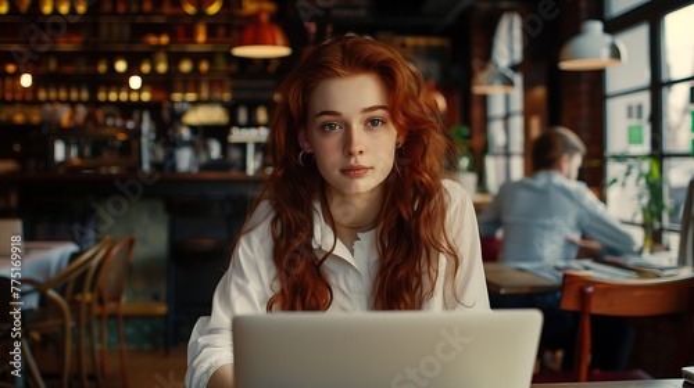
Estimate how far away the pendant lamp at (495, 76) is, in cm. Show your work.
Edge pixels: (472, 82), (513, 82)
Real span: about 35.5 cm
Span in the image = 513 - 472 = 41 px
Focal length: about 800 px
Depth = focal length * real span / span in the image = 800 * 35.5 / 41 = 692.7 cm
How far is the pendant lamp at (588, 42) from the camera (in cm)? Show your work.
Edge pixels: (560, 51), (626, 51)
Real span: about 35.5 cm
Span in the image = 626 - 560 = 66 px
Depth = focal length * real span / span in the image = 800 * 35.5 / 66 = 430.3 cm
